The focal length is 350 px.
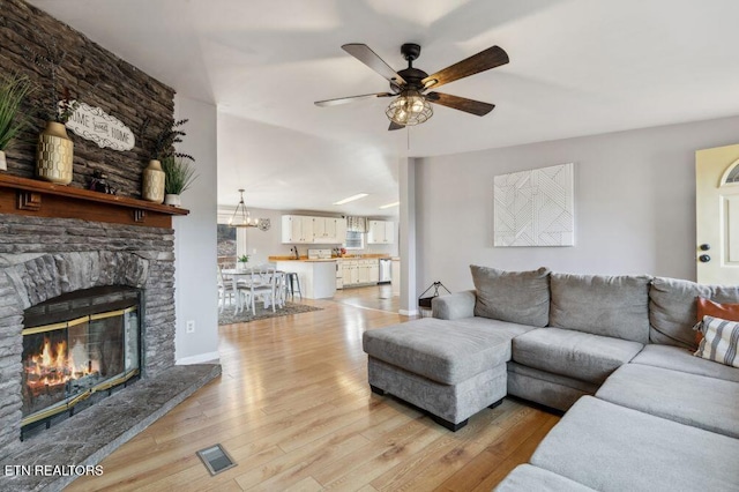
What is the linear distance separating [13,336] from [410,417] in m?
2.23

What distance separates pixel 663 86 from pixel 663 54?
59 cm

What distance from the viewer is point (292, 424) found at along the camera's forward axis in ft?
7.32

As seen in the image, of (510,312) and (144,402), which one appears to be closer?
(144,402)

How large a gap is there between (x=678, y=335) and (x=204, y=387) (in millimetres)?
3409

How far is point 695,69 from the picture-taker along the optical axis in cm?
257

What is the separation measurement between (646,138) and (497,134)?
1526mm

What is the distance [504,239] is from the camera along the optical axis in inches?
185

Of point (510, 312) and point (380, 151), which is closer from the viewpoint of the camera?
point (510, 312)

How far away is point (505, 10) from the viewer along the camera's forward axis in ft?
6.49

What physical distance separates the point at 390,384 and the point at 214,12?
2.58 metres

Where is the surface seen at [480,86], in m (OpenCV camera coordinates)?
(0.92, -1.32, 2.90)

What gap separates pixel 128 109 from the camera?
8.76 feet

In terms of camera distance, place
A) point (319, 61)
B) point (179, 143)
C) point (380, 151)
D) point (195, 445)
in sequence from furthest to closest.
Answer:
point (380, 151), point (179, 143), point (319, 61), point (195, 445)

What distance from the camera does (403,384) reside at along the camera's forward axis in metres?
2.39

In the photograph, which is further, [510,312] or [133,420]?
[510,312]

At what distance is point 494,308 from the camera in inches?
120

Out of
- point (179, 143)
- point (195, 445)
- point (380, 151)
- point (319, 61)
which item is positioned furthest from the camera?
point (380, 151)

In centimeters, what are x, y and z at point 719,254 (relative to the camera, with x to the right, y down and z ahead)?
(332, 8, 333)

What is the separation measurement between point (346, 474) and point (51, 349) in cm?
191

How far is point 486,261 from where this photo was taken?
491cm

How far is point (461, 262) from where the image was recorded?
5184 mm

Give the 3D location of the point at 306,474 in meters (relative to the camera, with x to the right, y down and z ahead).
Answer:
(-0.31, 1.13, 1.75)
